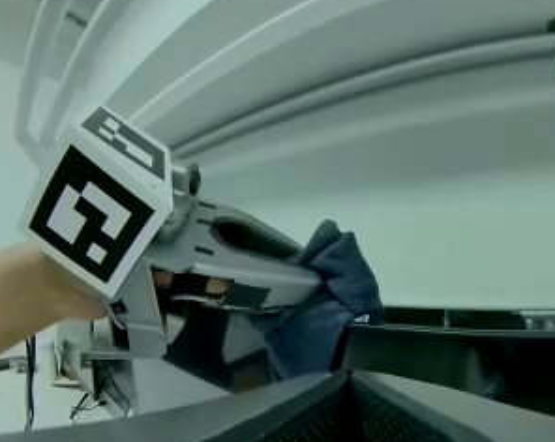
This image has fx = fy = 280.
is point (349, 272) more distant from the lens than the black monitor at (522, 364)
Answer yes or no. Yes
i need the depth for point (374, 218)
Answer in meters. 0.644
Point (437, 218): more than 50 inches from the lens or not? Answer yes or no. No
